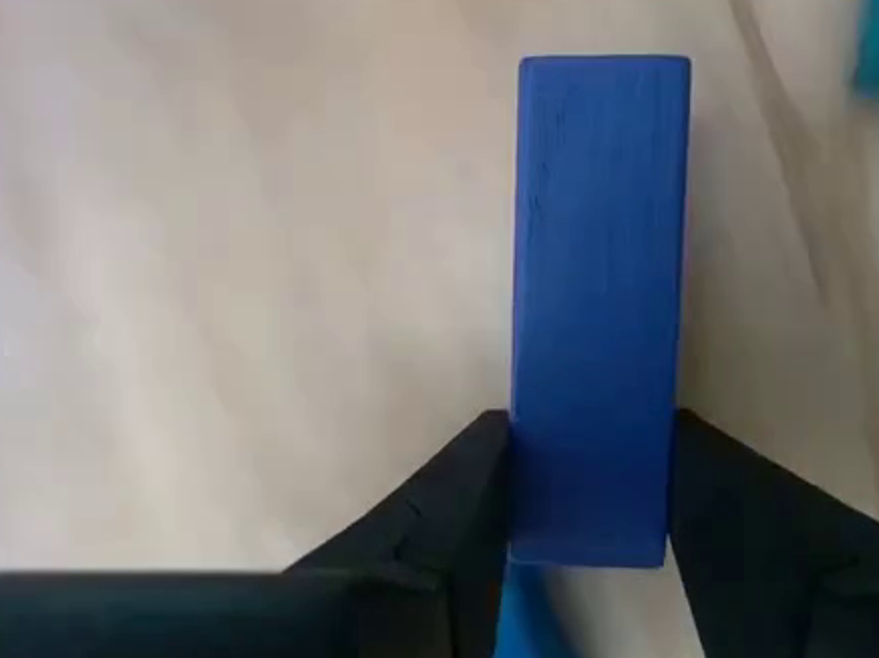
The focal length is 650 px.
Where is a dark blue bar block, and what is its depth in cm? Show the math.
Pixel: (602, 103)
Endpoints: (591, 563), (605, 56)
Size in pixels = sqrt((605 - 591)**2 + (563 - 56)**2) = 507 px
Real size ~ 7.3 cm
Distance from the camera = focal length * real size / size in pixels = 650 * 7.3 / 507 = 9.4 cm
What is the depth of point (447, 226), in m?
0.122
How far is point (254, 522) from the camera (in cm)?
13.1
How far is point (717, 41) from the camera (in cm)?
11.2
